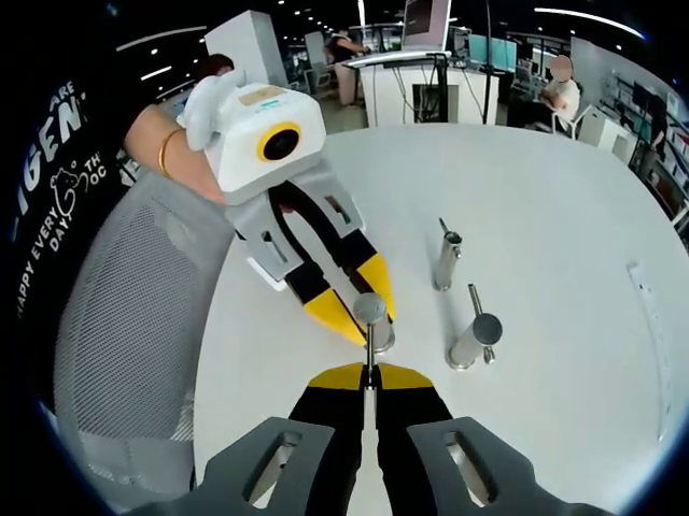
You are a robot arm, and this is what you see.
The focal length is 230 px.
Input: So how far away from us is point column 322, row 231 in this picture? Roughly is fine. Answer in a sentence.
Output: Seen from the camera, point column 322, row 231 lies at a depth of 165 millimeters.
Input: Has point column 395, row 344 got more than 80 millimeters of space between it and the camera?
Output: yes
Input: Please report the distance between the lens and point column 337, row 72. Roughly is fine. Answer in a sentence.
Output: The distance between the lens and point column 337, row 72 is 2586 millimeters.
Input: Does point column 357, row 215 appear closer to the camera than point column 231, row 213 in this picture?
Output: no
Input: Point column 196, row 101 — depth? Roughly is fine. Answer in a sentence.
Output: From the lens, point column 196, row 101 is about 77 millimeters away.
Input: what depth is point column 378, row 260 at
Roughly is fine. Answer in a sentence.
Output: The distance between the camera and point column 378, row 260 comes out to 157 millimeters.
Input: What's the distance between point column 231, row 213 and point column 378, row 260? Roughly is fine. Answer in a sentence.
Output: The vector from point column 231, row 213 to point column 378, row 260 has a length of 107 millimeters.
